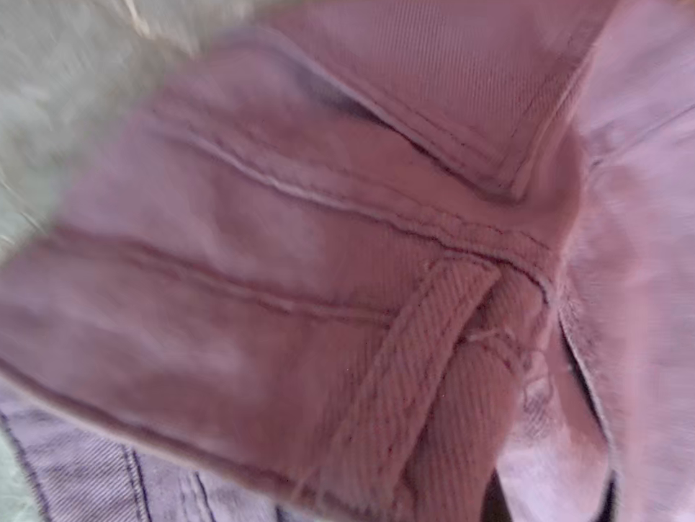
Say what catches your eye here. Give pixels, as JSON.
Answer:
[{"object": "waistband", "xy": [371, 373]}]

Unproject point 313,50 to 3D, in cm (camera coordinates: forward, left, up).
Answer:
(17.5, 1.1, 7.1)

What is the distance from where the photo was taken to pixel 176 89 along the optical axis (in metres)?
0.177

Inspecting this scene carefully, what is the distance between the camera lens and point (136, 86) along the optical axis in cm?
17.8

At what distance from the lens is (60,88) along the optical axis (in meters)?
0.176

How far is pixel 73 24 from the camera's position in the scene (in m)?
0.172

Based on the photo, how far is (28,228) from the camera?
0.610ft

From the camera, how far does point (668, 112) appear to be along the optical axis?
0.652 ft

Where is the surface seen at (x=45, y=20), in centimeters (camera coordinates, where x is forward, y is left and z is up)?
(17.1, 9.2, 7.2)

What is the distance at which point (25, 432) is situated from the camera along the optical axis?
7.80 inches

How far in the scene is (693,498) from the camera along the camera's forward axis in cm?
26.7
